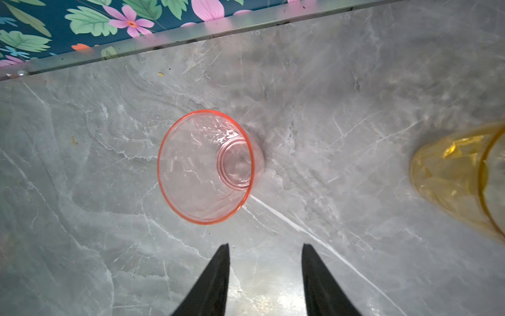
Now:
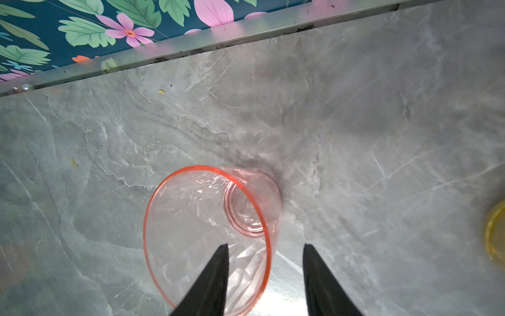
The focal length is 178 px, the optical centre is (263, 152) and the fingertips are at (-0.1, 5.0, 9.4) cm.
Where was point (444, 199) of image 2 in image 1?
[383, 149]
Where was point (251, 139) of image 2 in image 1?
[240, 112]
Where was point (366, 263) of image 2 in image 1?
[330, 203]
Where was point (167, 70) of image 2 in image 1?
[166, 56]
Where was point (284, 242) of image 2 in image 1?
[267, 193]
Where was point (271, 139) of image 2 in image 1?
[255, 111]
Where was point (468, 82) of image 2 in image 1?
[397, 63]
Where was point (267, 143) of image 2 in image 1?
[252, 114]
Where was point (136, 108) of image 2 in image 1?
[136, 89]
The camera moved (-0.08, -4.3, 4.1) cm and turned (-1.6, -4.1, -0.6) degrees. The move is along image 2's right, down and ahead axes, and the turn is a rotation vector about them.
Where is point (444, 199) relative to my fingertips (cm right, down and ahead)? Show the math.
Same point in image 1: (383, 149)
Lens distortion: small
With the camera's turn undone = (383, 149) rotated by (1.6, 4.1, 0.6) degrees = (403, 145)
Shift in y = 145 − 199 = -54 px
Pixels from centre = 145 − 152 = -7 px
Depth = (focal length × move down − pixels from centre × move ahead) ÷ shift = (178 × (-4.3) − (-7) × 4.1) ÷ (-54) = (-765.4 − (-28.7)) ÷ (-54) = -736.7 ÷ (-54) = 13.6 cm
Right of the camera ≈ 13.8 cm
Down from the camera ≈ 3.4 cm
Offset = (right, down, depth) − fingertips = (13.8, 3.4, 13.6) − (-0.1, 5.0, 9.4) = (13.9, -1.6, 4.2) cm
If I closed now, would that point be between the fingertips? no
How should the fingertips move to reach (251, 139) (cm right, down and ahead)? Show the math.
Same point in image 1: (240, 112)
Lens distortion: small
With the camera's turn undone = (240, 112) rotated by (1.6, 4.1, 0.6) degrees = (253, 107)
Shift in y = 107 − 139 = -32 px
Pixels from centre = 107 − 152 = -45 px
Depth = (focal length × move down − pixels from centre × move ahead) ÷ shift = (178 × (-4.3) − (-45) × 4.1) ÷ (-32) = (-765.4 − (-184.5)) ÷ (-32) = -580.9 ÷ (-32) = 18.2 cm
Right of the camera = (x − centre x) × depth ÷ focal length = (251 − 263) × 18.2 ÷ 178 = -1.2 cm
Down from the camera = (y − centre y) × depth ÷ focal length = (139 − 152) × 18.2 ÷ 178 = -1.3 cm
Offset = (right, down, depth) − fingertips = (-1.2, -1.3, 18.2) − (-0.1, 5.0, 9.4) = (-1.1, -6.3, 8.8) cm
If I closed now, would that point be between the fingertips? no
